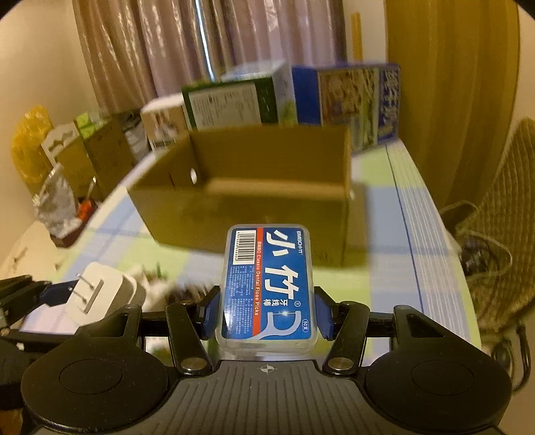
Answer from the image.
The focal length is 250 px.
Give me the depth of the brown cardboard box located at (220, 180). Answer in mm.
567 mm
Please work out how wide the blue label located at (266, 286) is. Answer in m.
0.043 m
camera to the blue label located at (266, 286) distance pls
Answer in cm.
12.7 cm
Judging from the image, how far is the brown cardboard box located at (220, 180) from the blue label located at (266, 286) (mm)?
476 mm
